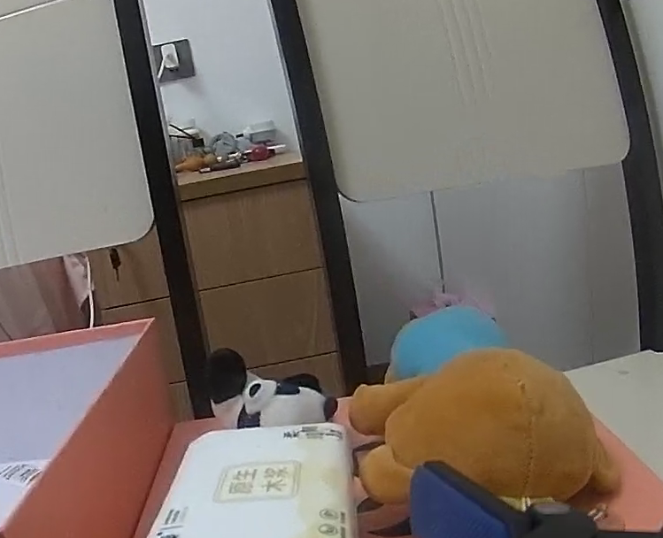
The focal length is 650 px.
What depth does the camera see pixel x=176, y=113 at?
About 137 cm.
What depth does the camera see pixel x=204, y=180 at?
About 100 cm.
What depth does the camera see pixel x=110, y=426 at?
About 36 cm.
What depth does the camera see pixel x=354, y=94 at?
About 55 cm.
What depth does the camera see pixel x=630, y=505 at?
About 31 cm.
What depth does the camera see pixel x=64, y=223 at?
About 54 cm.
